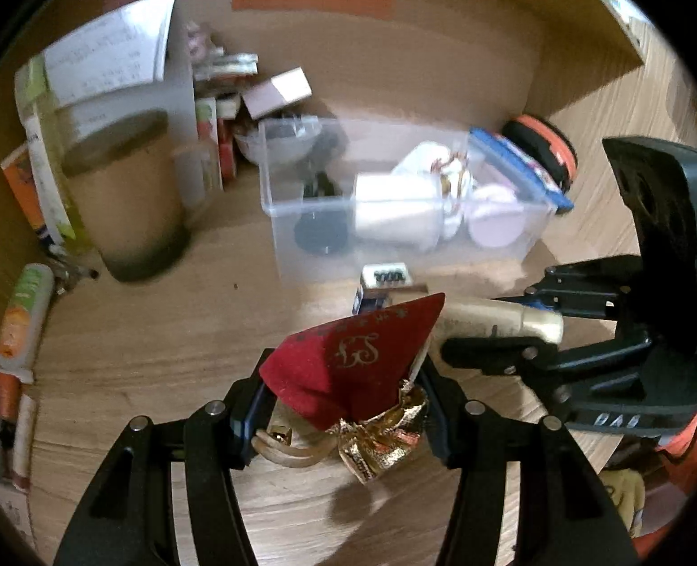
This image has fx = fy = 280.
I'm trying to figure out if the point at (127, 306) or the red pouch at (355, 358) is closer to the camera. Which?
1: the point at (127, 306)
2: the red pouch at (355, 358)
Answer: 2
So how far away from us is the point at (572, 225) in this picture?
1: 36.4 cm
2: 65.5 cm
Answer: 1
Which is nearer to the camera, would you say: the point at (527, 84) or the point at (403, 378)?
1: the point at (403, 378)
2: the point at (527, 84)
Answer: 1
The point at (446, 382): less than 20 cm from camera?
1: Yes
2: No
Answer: 1
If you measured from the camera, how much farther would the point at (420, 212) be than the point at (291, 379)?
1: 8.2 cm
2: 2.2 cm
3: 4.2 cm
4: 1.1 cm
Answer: 1
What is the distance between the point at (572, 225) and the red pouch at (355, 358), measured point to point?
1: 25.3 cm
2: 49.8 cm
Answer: 2
